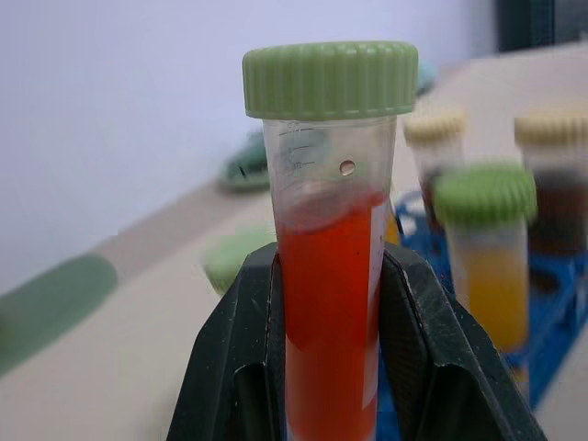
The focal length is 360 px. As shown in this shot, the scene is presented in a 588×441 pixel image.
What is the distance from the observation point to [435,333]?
61 millimetres

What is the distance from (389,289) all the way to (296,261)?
2.1 cm

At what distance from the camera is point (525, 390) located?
0.17 meters

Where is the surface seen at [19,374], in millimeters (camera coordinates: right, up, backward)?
(-250, -138, -324)

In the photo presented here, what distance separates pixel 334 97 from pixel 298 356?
61 mm

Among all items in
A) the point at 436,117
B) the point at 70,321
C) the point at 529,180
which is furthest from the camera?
the point at 70,321

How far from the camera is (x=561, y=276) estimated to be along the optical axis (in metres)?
0.17

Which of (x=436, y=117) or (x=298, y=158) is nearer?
(x=298, y=158)

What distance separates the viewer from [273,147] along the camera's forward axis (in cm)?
7.3

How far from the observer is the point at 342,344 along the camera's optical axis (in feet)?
0.27

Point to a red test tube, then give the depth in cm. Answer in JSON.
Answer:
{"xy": [329, 312], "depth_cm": 7.9}

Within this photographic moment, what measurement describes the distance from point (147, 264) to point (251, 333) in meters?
0.42

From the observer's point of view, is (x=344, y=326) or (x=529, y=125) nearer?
(x=344, y=326)

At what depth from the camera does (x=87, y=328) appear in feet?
1.17

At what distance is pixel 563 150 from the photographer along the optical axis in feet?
0.51

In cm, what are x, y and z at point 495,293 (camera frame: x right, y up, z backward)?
(7.8, -2.8, -13.9)

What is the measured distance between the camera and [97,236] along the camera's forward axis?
0.56 meters
